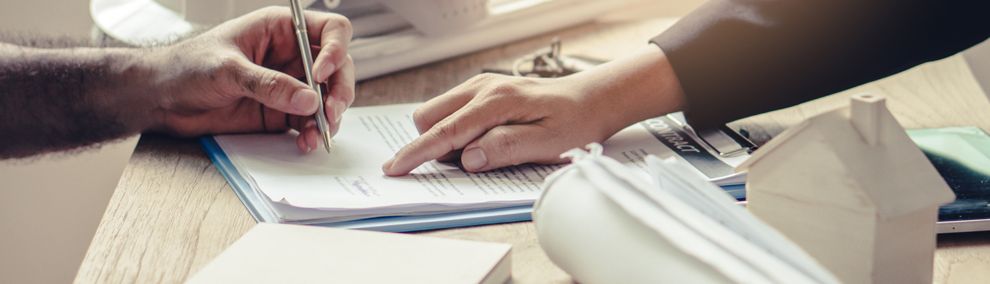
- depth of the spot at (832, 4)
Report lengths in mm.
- About 528mm.
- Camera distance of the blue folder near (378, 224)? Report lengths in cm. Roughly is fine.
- That's 40cm.
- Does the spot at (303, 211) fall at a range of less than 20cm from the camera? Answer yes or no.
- No
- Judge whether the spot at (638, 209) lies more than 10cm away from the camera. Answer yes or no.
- Yes
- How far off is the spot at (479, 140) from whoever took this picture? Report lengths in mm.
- I'd estimate 488mm.
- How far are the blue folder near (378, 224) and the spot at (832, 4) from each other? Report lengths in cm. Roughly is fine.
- Around 38cm.
